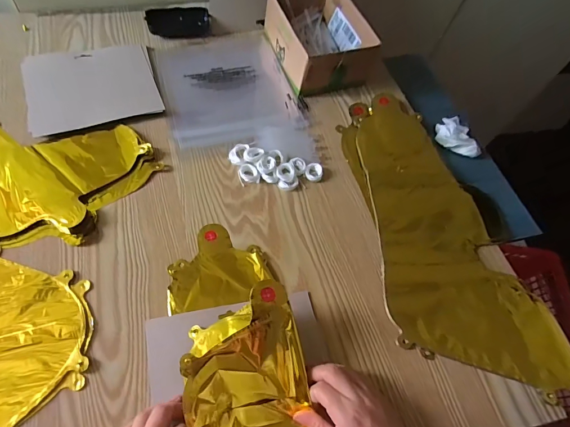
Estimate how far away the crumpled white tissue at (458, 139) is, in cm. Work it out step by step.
Opposite edges: (442, 119), (477, 157)
Physical size ≈ 8.3 cm
Size in the image = sqrt((477 - 442)^2 + (157 - 119)^2) = 52 px
Focal length ≈ 340 px
Distance from the camera = focal length * physical size / size in the image = 340 * 8.3 / 52 = 54.3 cm
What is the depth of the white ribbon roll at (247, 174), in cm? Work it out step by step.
Opposite edges: (237, 174), (259, 174)
Physical size ≈ 3.1 cm
Size in the image = 259 - 237 = 22 px
Distance from the camera = focal length * physical size / size in the image = 340 * 3.1 / 22 = 47.9 cm
